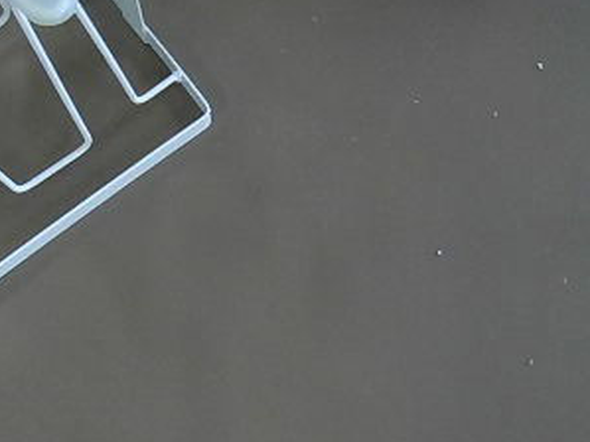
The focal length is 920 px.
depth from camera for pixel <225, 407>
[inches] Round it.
17 in
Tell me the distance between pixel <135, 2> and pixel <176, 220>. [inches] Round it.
4 in
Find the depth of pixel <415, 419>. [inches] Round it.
17 in
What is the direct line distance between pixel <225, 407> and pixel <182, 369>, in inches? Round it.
1 in
